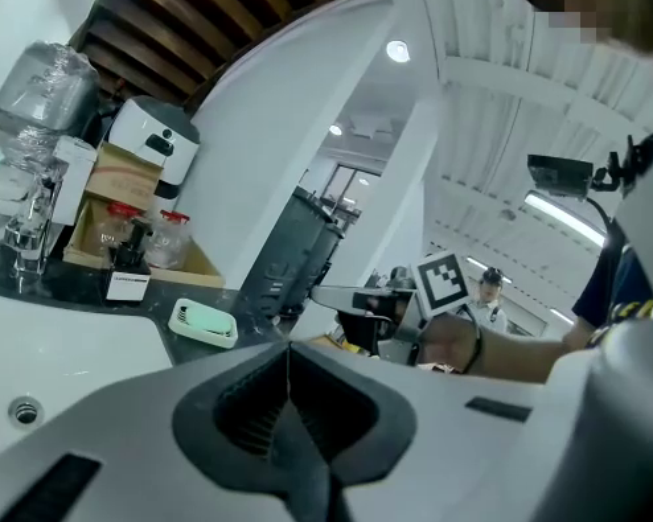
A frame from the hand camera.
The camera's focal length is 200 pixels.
> Estimate the camera's range to pixel <360, 298>. (Unit: metres) Roughly is fine. Reply in plain English.
0.23 m, roughly.
> Estimate the camera's range to pixel <451, 184>. (Unit: metres) Roughly is fine. Reply in plain English.
2.76 m, roughly.
> Estimate the camera's range to pixel <321, 134>. (Unit: metres) Roughly is fine. Reply in plain English.
0.78 m, roughly.
> Estimate the camera's range to pixel <172, 287>. (Unit: metres) Roughly is fine. Reply in plain English.
0.35 m, roughly.
> Estimate the camera's range to pixel <356, 164>. (Unit: metres) Roughly is fine. Reply in plain English.
5.82 m, roughly.
> Estimate the camera's range to pixel <321, 214>. (Unit: metres) Roughly is fine. Reply in plain English.
1.30 m, roughly.
